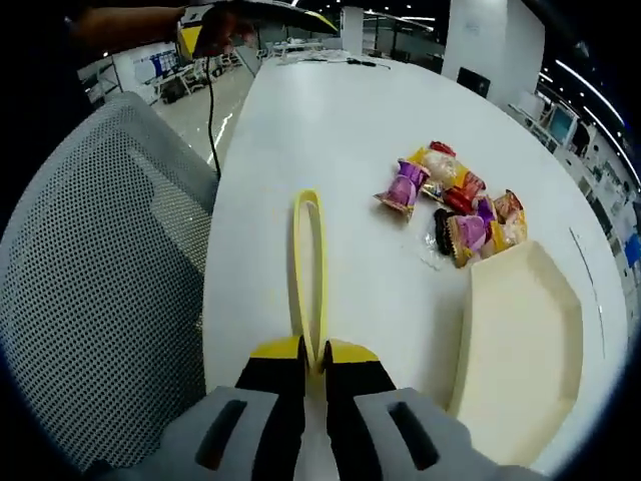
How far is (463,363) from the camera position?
8.5 centimetres

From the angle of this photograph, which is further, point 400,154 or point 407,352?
point 400,154

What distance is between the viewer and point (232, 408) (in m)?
0.048

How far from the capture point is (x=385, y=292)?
139 mm

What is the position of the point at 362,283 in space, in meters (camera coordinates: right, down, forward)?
(0.032, 0.027, 0.143)

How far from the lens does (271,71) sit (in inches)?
24.70

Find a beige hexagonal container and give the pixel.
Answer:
(521, 331)

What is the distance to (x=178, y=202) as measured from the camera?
0.181 meters

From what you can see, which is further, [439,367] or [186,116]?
[186,116]

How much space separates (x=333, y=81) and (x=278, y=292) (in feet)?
1.939

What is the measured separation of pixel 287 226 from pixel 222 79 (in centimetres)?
574.8

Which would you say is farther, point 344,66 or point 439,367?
point 344,66

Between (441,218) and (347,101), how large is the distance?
0.326 metres

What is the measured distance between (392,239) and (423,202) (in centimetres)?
6.2

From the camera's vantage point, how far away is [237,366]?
112 millimetres

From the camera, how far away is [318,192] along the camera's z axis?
19.4cm

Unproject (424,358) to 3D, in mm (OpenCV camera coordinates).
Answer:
(71, 75, 111)

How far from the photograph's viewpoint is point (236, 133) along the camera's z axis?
0.280m
